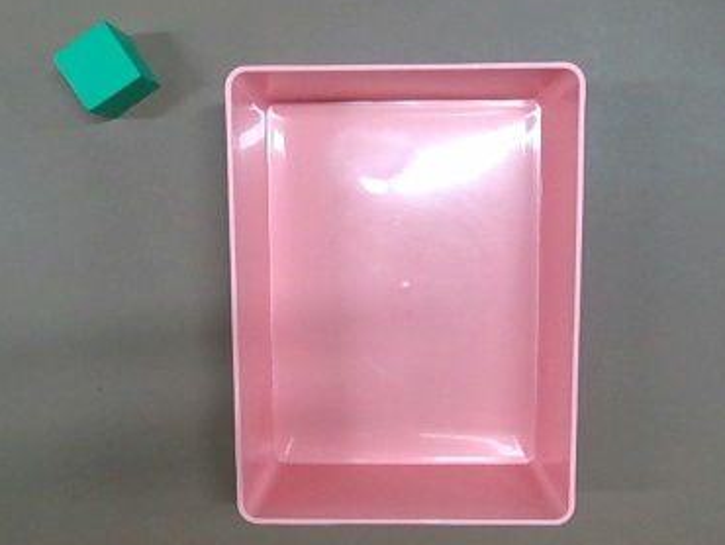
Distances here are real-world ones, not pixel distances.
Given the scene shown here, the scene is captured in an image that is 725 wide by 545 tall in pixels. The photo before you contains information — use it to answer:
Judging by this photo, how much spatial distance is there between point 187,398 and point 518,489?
28.1cm

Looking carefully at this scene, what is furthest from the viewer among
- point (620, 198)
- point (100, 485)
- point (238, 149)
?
point (100, 485)

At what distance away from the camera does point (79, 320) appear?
2.085 feet

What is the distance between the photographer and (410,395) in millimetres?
627

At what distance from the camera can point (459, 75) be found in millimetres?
526

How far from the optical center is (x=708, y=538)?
62.5cm

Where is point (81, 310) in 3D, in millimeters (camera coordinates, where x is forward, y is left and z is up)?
(635, 234, -32)

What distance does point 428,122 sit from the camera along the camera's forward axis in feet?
1.990

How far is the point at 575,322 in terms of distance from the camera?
0.521 metres

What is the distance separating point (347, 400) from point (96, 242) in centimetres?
24.5

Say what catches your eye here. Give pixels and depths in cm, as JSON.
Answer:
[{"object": "pink bin", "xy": [249, 297], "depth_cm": 57.2}]

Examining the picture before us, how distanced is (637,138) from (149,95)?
39.0cm

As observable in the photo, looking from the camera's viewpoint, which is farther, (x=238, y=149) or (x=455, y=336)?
(x=455, y=336)

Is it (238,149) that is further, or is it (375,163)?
(375,163)

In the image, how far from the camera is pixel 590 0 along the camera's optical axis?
59.2 centimetres

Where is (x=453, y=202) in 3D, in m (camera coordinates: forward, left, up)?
(0.611, -0.073, 0.056)

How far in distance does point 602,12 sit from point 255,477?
44.8cm

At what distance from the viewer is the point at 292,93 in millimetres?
582
